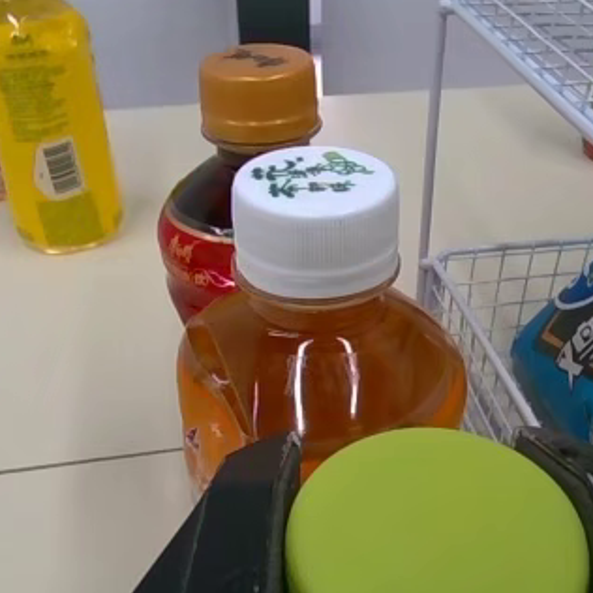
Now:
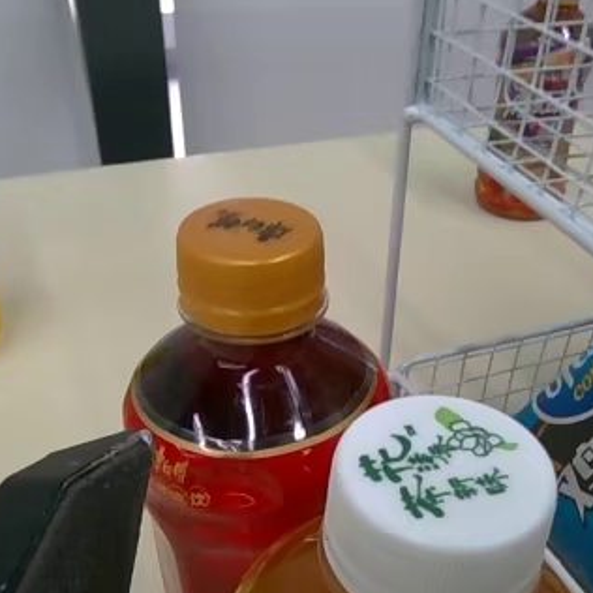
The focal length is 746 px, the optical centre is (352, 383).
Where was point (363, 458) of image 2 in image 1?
[255, 169]
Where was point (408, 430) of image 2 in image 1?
[297, 159]
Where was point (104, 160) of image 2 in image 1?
hidden
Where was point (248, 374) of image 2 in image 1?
hidden
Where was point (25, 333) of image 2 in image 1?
[142, 225]
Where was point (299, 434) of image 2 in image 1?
hidden
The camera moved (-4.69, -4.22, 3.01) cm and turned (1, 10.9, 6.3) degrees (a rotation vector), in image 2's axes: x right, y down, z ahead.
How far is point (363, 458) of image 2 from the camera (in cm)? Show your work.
Same point in image 1: (255, 169)
Lens distortion: small
Without the rotation = (255, 169) rotated by (-1, -10.9, -6.3) degrees = (83, 194)
Disparity in x = 83 - 363 = -280 px
Pixels from centre = 83 - 352 = -269 px
Depth = (focal length * move right - pixels from centre * move ahead) / disparity = (746 * (-4.69) - (-269) * 3.01) / (-280) = (-3498.74 - (-809.69)) / (-280) = -2689.05 / (-280) = 9.6 cm
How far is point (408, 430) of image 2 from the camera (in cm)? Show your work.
Same point in image 1: (297, 159)
Lens distortion: small
Without the rotation = (297, 159) rotated by (-1, -10.9, -6.3) degrees = (127, 181)
Disparity in x = 127 - 408 = -281 px
Pixels from centre = 127 - 352 = -225 px
Depth = (focal length * move right - pixels from centre * move ahead) / disparity = (746 * (-4.69) - (-225) * 3.01) / (-281) = (-3498.74 - (-677.25)) / (-281) = -2821.49 / (-281) = 10.0 cm
